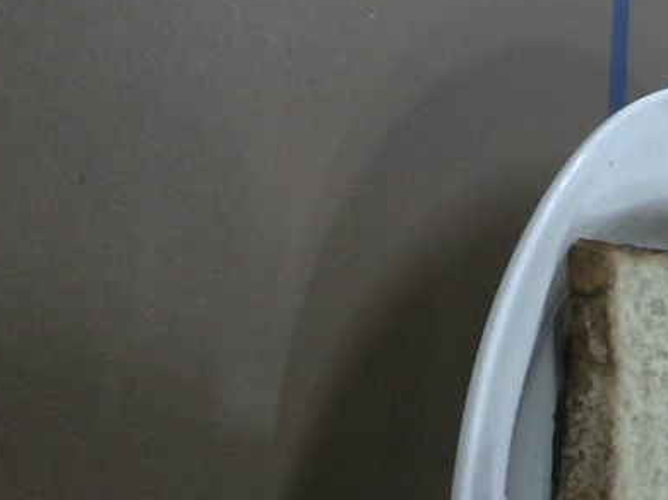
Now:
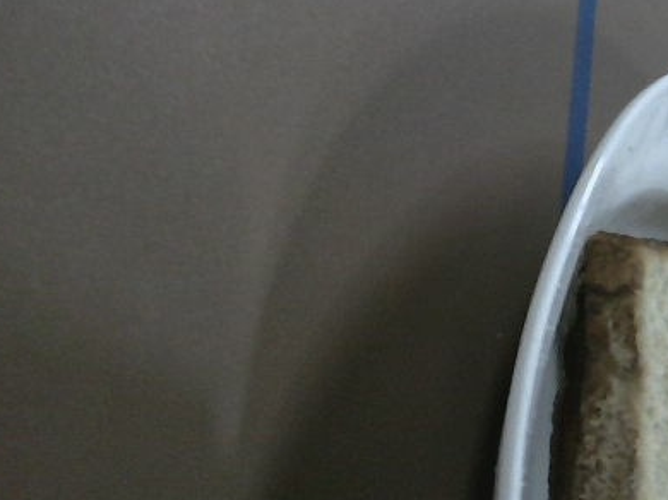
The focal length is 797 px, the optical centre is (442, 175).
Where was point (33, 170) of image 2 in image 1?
[107, 222]
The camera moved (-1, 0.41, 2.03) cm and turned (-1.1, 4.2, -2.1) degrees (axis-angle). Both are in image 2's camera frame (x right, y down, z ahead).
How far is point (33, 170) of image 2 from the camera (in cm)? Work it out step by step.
Same point in image 1: (107, 222)
Lens distortion: small
Corrected for the turn = (107, 222) rotated by (1.1, -4.2, 2.1) degrees = (35, 194)
Disparity in y = 194 - 170 = 24 px
Pixels from centre = 194 - 175 = 19 px
Depth = (focal length * move down - pixels from centre * move ahead) / disparity = (797 * 0.41 - 19 * 2.03) / 24 = (326.77 - 38.57) / 24 = 288.2 / 24 = 12.0 cm
